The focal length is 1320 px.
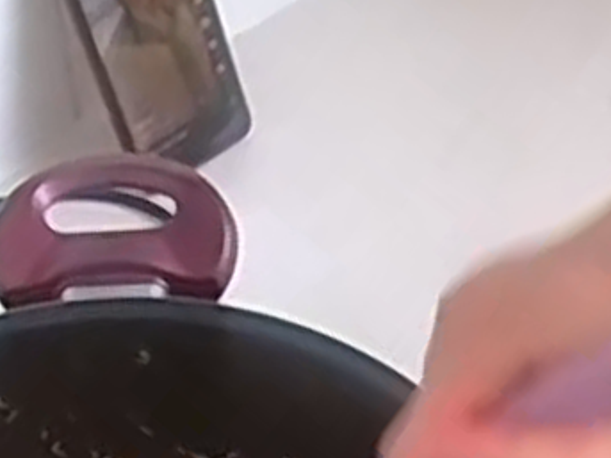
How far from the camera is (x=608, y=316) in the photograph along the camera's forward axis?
0.279 metres

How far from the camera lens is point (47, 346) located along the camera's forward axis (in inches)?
16.13

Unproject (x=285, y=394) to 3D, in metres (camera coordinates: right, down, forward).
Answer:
(-0.006, 0.052, 0.417)

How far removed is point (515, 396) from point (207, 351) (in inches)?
5.66

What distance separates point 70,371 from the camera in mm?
419

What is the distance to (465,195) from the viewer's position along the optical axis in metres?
0.776

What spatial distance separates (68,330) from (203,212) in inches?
2.45

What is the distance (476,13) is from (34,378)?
450 mm

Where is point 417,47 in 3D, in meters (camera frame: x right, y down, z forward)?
(0.065, -0.105, 0.774)

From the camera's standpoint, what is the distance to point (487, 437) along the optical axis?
0.283m

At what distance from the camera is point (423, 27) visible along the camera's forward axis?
2.551 ft

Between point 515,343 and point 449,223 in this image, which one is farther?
point 449,223

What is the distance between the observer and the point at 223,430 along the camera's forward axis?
1.479ft

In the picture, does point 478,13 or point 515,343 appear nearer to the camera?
point 515,343

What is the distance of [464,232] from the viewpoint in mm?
779

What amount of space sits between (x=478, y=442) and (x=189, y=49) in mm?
432

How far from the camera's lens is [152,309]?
1.326 feet

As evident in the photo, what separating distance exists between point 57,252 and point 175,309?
0.046 m

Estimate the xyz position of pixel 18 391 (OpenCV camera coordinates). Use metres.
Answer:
(-0.093, 0.053, 0.424)

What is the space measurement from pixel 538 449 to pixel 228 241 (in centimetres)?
17.4
